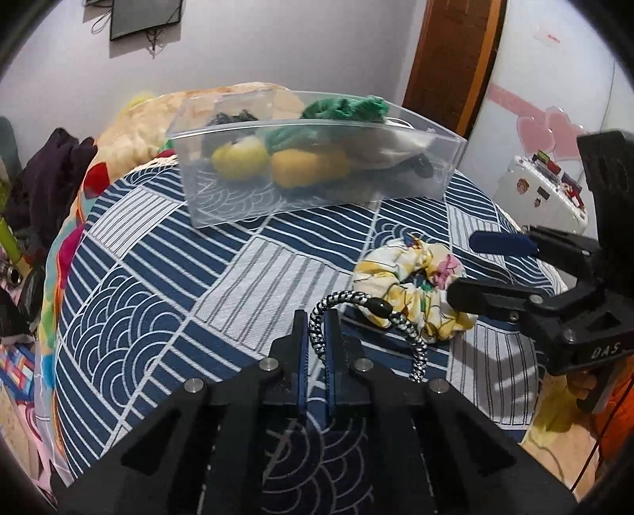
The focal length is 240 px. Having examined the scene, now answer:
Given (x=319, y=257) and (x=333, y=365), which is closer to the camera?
(x=333, y=365)

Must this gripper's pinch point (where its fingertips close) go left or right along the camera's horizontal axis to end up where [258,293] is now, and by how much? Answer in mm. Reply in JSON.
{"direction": "left", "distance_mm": 34}

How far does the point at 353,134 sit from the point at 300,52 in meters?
1.646

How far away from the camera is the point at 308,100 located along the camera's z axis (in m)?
0.258

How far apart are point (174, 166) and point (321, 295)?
222mm

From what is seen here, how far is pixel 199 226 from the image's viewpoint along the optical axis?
6.27 inches

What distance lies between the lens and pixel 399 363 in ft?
0.385

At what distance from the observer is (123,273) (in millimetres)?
123

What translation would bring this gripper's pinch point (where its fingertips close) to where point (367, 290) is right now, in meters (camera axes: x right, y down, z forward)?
(0.028, -0.016, 0.001)

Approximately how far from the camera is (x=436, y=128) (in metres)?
0.217

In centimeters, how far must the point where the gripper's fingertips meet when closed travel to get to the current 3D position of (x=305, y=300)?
1.4

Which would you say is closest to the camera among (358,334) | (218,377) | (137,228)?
(218,377)

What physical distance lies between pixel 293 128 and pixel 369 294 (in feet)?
0.351

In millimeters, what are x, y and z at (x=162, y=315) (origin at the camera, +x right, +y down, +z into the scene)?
(-87, 34, 114)

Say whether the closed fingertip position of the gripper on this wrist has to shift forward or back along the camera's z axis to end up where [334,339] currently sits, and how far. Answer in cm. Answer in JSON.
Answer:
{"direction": "back", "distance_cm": 3.4}

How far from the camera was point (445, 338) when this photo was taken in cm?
12.0

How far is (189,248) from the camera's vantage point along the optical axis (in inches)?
5.83

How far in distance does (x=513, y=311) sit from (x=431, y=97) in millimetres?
2254

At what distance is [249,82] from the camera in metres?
0.688

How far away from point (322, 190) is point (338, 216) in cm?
2.6

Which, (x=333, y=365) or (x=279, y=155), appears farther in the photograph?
(x=279, y=155)

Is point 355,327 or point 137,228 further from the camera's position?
point 137,228

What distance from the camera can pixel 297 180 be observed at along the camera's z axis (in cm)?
16.6

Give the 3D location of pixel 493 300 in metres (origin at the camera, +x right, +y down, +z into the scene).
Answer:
(0.084, 0.021, 0.093)

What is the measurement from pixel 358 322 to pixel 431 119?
222.7 centimetres

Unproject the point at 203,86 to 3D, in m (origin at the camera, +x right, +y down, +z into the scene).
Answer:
(-0.670, -0.993, 1.055)

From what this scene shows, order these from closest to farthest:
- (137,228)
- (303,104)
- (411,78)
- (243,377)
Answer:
(243,377), (137,228), (303,104), (411,78)
